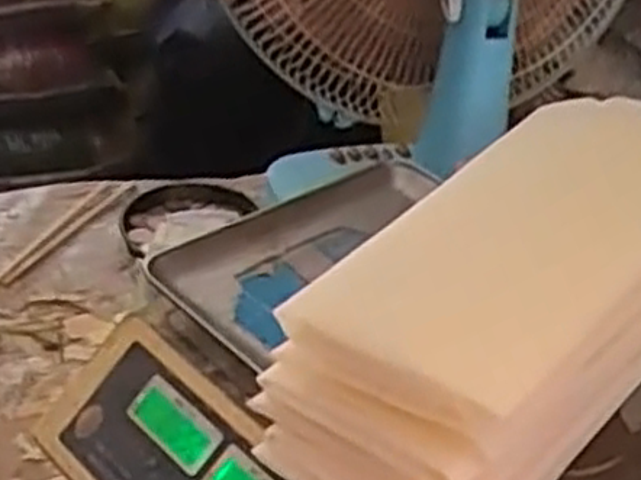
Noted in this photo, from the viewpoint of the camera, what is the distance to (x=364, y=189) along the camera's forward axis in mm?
701

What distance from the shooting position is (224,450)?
0.552m

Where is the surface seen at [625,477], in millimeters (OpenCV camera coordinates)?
(160, 125, 511)

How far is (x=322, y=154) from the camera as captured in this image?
41.18 inches

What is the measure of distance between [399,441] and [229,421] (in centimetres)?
15.8

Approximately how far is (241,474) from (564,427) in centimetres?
17.7

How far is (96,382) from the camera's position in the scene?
1.994 ft

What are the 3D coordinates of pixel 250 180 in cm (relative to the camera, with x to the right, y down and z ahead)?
(-7.4, -6.1, 107.0)

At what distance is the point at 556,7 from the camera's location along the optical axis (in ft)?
3.157

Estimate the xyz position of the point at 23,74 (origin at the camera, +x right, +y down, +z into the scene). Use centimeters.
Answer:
(-50.5, -27.7, 174.9)

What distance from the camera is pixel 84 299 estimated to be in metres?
0.873

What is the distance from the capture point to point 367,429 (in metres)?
0.443

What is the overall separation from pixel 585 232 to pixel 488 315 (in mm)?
81

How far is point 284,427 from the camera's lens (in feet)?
1.576

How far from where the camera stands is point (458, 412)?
0.412 meters
